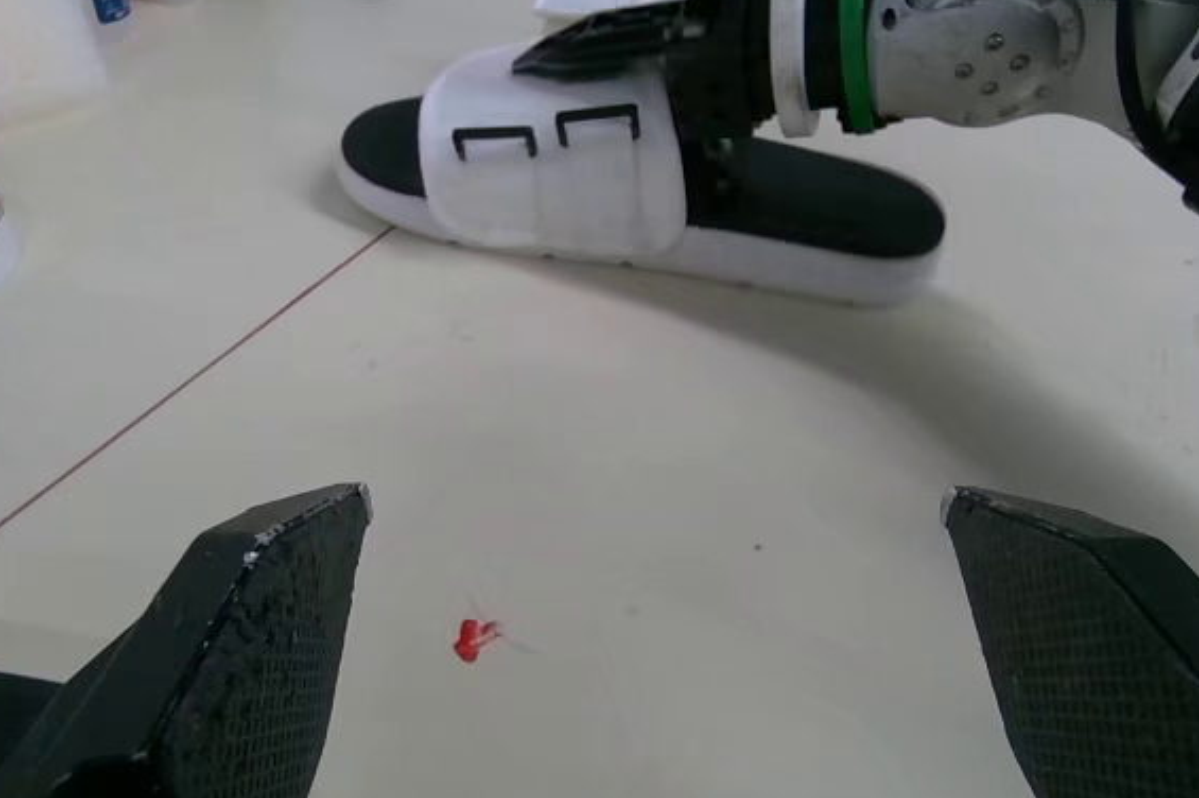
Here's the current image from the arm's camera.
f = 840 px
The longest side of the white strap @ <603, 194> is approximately 0.10 m.
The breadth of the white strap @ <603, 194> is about 0.06 m.
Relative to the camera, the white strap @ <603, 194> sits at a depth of 0.33 m.
